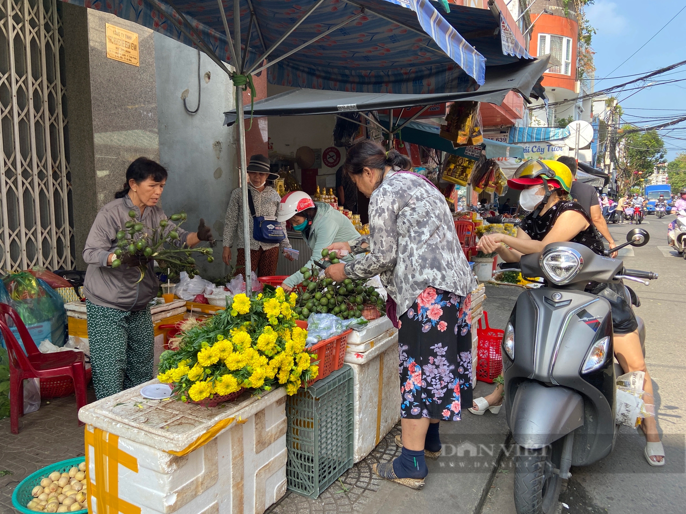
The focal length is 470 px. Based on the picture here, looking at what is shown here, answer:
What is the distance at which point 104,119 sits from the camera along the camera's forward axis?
4.43m

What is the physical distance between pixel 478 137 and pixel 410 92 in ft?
6.21

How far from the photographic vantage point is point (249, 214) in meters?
5.00

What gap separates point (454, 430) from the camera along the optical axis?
336cm

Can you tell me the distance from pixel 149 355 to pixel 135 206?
100cm

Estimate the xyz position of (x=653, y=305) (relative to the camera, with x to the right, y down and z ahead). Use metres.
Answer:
(4.94, 0.78, 7.45)

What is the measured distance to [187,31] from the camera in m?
2.99

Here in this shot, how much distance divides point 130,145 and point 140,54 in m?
0.97

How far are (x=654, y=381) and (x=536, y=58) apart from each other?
11.1 ft

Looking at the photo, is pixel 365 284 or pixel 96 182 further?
pixel 96 182

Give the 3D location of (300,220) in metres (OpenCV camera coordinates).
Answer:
(-0.33, -0.28, 3.57)

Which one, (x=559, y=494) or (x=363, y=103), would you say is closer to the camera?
(x=559, y=494)

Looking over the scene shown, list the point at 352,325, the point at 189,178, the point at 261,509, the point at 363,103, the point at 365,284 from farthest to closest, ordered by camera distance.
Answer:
the point at 189,178 → the point at 363,103 → the point at 365,284 → the point at 352,325 → the point at 261,509

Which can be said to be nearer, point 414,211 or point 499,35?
point 414,211

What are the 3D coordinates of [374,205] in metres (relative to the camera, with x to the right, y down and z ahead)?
(0.16, -0.27, 2.44)

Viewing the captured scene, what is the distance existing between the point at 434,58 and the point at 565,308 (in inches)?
115

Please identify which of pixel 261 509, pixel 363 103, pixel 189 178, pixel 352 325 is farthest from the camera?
pixel 189 178

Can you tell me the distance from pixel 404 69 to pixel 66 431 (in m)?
4.29

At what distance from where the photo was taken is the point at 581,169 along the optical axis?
44.3ft

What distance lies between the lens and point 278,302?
227 cm

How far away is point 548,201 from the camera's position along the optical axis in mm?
3055

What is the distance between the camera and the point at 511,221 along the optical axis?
12805 mm

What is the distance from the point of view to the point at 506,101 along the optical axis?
43.4 ft
